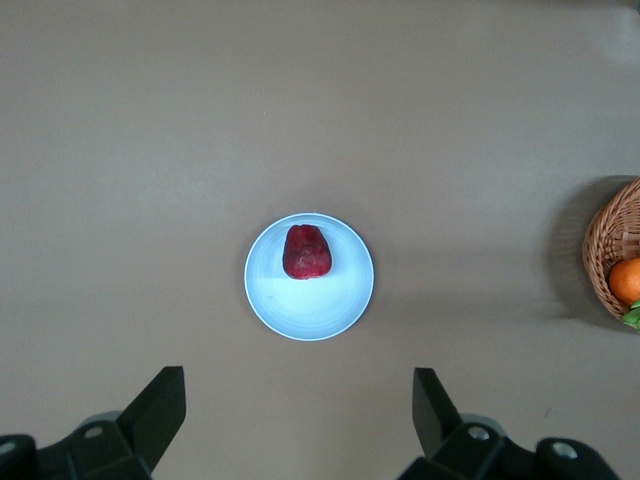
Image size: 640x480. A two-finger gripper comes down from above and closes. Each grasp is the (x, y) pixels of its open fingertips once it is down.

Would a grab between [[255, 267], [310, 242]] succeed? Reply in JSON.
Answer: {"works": false, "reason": "finger_hits_object"}

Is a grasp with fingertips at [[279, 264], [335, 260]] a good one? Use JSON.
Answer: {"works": true}

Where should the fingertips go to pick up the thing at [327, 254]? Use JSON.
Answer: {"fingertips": [[275, 259], [336, 250]]}

